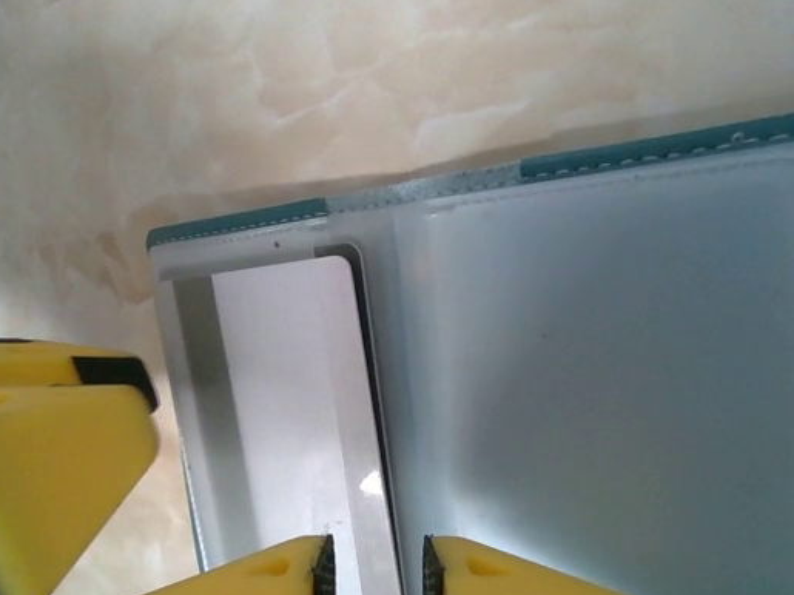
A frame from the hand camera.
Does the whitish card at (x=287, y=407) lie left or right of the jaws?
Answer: left
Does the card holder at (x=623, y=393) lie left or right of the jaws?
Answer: right
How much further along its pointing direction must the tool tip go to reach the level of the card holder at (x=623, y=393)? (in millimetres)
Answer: 14
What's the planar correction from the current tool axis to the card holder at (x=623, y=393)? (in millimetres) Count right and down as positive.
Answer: [39, -22]
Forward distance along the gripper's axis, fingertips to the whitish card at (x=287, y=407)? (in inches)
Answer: 1.7
